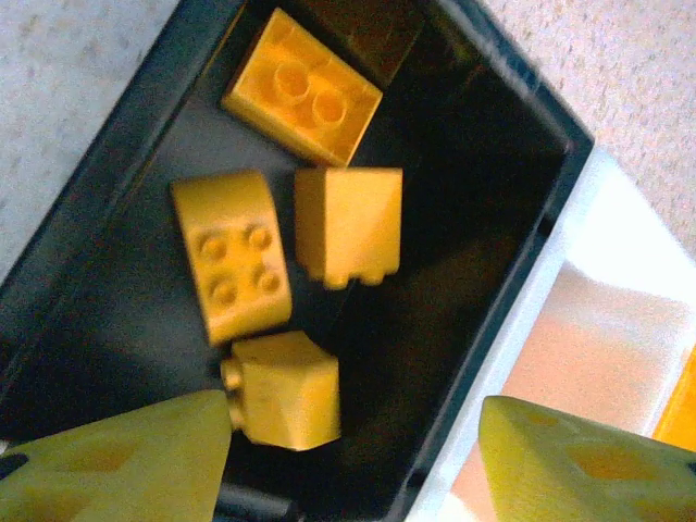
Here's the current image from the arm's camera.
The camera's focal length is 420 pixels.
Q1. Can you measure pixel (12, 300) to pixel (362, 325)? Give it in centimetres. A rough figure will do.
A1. 12 centimetres

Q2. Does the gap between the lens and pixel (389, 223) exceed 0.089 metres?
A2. Yes

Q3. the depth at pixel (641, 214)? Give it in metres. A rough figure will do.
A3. 0.16 metres

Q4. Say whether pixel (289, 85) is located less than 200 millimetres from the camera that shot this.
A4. Yes

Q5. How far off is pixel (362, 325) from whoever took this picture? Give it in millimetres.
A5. 176 millimetres

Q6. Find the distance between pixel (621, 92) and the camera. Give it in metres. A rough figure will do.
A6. 0.26 metres

